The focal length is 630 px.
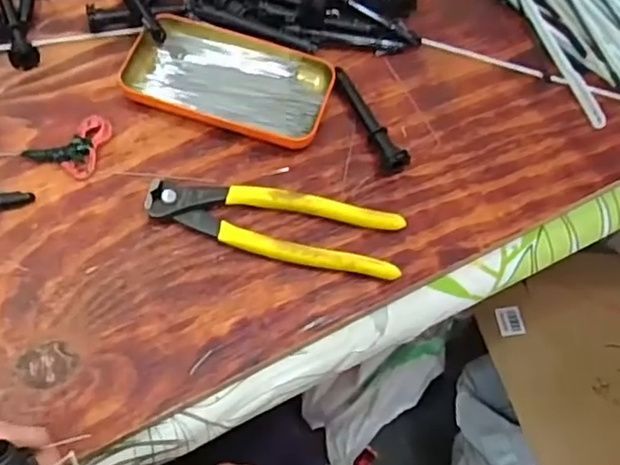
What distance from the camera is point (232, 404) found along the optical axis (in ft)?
1.24

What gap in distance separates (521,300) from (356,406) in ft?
0.90

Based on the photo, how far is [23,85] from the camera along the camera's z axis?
448mm

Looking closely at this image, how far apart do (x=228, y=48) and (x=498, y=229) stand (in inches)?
9.38

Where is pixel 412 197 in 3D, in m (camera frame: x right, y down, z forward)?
(0.071, -0.024, 0.441)

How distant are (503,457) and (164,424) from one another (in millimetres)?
661

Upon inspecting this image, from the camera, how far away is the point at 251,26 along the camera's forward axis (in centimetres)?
47.0

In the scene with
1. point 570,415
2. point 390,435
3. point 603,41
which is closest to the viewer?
point 603,41

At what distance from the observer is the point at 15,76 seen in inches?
17.84

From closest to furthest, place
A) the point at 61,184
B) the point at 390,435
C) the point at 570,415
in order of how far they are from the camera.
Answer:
the point at 61,184, the point at 570,415, the point at 390,435

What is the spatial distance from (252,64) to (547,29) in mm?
236

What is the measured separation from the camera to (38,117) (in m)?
0.44

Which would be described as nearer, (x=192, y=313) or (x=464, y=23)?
(x=192, y=313)

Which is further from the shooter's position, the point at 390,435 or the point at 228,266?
the point at 390,435

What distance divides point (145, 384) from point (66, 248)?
0.338 ft

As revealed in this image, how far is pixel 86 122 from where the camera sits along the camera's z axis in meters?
0.43

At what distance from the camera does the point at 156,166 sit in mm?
429

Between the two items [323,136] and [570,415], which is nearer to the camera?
[323,136]

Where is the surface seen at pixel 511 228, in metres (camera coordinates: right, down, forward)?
(0.137, -0.003, 0.438)

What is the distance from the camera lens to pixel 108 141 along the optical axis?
0.43 metres

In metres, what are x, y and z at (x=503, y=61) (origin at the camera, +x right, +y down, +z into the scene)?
(0.152, -0.135, 0.507)

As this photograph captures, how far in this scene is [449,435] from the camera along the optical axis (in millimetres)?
1042

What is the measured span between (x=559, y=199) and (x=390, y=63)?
163 mm
